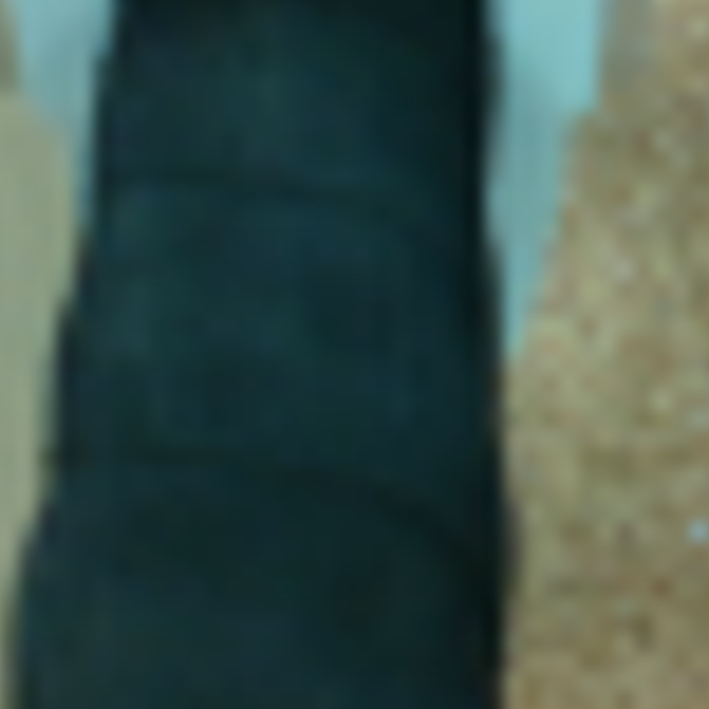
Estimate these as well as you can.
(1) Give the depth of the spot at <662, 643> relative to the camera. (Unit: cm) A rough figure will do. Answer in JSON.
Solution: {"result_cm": 28}
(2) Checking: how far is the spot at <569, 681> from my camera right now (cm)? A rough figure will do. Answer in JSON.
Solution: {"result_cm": 28}
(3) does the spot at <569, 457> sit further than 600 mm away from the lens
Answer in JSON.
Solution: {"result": false}
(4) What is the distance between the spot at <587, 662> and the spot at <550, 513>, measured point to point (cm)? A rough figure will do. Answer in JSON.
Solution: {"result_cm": 2}
